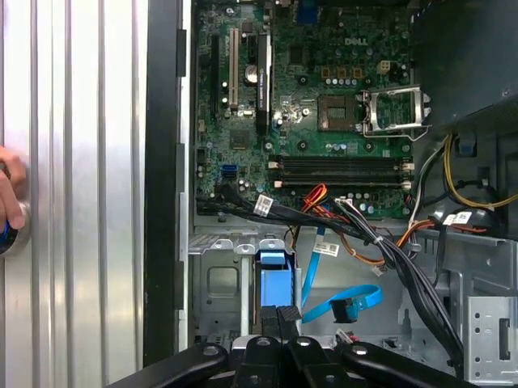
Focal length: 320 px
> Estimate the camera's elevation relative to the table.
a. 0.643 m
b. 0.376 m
b
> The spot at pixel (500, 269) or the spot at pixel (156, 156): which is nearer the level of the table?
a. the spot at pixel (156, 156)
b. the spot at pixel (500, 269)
b
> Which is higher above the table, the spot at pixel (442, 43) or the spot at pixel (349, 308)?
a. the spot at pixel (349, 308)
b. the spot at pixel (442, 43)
a
